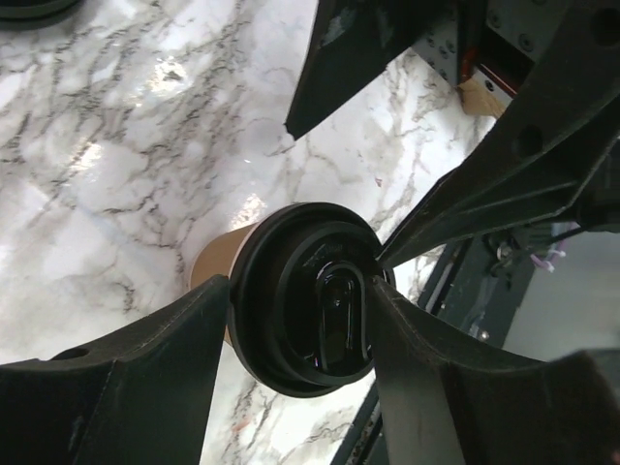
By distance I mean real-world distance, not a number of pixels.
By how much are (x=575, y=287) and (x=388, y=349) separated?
59.5 centimetres

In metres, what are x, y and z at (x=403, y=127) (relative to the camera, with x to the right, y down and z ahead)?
(0.085, -0.103, 0.356)

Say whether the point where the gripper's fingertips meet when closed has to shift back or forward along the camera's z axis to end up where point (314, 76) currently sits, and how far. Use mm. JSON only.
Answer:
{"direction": "forward", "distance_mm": 35}

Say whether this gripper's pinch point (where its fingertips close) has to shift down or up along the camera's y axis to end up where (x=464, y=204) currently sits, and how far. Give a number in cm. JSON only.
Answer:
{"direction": "up", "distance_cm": 3.1}

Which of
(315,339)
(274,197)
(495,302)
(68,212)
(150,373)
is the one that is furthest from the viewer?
(495,302)

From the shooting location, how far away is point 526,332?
47.8 centimetres

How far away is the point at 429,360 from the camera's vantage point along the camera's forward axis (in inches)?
2.76

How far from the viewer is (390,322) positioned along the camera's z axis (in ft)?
0.338

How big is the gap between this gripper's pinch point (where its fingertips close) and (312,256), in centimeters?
1.3

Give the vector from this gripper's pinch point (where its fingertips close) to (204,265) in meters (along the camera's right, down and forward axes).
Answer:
(-0.055, -0.002, 0.067)

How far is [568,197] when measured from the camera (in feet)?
0.484

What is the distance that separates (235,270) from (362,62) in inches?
4.90

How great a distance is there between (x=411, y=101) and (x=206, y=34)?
7.92 inches

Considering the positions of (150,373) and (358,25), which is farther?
(358,25)

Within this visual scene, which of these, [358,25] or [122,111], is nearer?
[358,25]

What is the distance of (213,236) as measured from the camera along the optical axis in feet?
0.812

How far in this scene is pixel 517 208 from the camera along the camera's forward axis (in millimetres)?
156

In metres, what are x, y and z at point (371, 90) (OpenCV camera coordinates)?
(0.052, -0.129, 0.333)

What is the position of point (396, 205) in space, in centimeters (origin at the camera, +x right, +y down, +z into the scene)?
(7.7, -2.9, 34.9)

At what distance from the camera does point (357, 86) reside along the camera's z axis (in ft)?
0.674

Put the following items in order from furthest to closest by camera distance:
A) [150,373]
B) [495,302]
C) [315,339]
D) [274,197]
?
1. [495,302]
2. [274,197]
3. [315,339]
4. [150,373]

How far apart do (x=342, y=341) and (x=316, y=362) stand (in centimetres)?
1.4

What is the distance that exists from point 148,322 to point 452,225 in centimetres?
11.8

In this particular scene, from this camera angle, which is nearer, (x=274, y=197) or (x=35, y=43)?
(x=35, y=43)

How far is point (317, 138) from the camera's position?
29.8 cm

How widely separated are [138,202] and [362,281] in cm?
14.2

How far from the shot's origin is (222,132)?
0.252 meters
